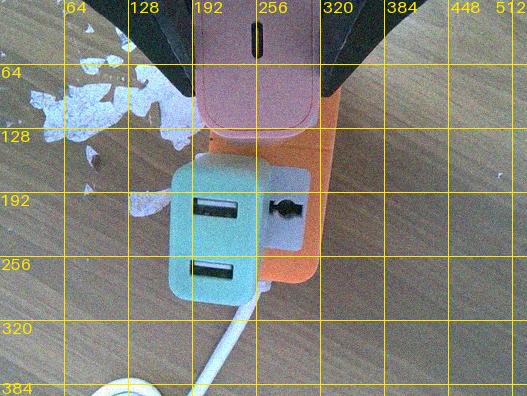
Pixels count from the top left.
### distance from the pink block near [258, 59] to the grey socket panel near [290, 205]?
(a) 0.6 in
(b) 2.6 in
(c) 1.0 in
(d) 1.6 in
(b) 2.6 in

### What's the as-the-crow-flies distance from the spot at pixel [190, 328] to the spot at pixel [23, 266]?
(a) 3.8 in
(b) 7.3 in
(a) 3.8 in

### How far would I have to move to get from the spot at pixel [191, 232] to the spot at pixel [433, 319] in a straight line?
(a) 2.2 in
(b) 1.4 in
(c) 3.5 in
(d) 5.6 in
(d) 5.6 in

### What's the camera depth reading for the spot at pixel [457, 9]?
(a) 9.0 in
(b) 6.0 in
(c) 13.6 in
(b) 6.0 in

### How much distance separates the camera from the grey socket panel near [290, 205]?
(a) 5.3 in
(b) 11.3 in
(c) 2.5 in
(a) 5.3 in

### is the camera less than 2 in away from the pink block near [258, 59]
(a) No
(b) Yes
(a) No

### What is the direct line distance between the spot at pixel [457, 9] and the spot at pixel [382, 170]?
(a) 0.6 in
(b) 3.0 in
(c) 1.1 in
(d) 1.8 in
(b) 3.0 in

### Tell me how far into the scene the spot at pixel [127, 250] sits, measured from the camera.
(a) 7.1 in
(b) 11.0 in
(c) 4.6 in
(a) 7.1 in

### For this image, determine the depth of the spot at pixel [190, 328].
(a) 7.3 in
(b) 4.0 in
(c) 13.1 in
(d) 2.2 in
(a) 7.3 in

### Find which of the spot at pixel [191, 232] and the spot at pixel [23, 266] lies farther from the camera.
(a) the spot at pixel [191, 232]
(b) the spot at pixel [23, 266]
(b) the spot at pixel [23, 266]

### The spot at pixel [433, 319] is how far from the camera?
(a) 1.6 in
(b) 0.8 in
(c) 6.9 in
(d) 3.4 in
(c) 6.9 in

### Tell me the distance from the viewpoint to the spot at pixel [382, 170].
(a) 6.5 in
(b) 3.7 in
(a) 6.5 in

